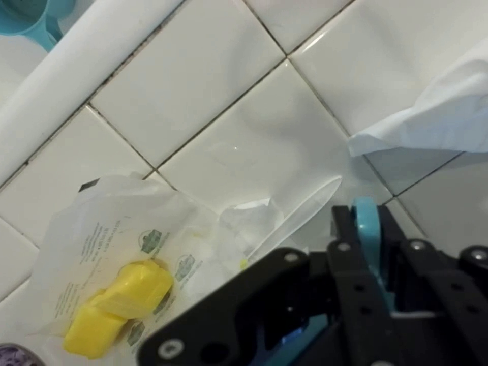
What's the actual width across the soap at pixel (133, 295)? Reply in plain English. My estimate is 43 millimetres.
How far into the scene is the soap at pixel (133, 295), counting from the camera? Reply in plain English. Maybe 242 millimetres.
